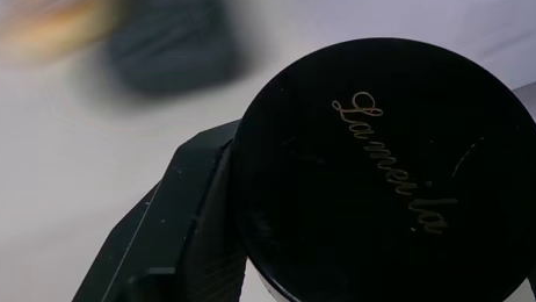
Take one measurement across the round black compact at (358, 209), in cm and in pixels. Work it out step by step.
True size ≈ 5.0 cm
Edges: (259, 271), (523, 107)
Apparent size = √((523 − 259)² + (271 − 107)²) = 311 px
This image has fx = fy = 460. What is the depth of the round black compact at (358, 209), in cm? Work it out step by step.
Distance from the camera = focal length × true size ÷ apparent size = 460 × 5.0 ÷ 311 = 7.4 cm
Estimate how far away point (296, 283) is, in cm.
6.4
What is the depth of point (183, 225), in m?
0.061
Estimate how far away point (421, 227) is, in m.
0.068
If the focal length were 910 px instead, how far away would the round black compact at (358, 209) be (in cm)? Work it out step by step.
Distance from the camera = focal length × true size ÷ apparent size = 910 × 5.0 ÷ 311 = 14.6 cm
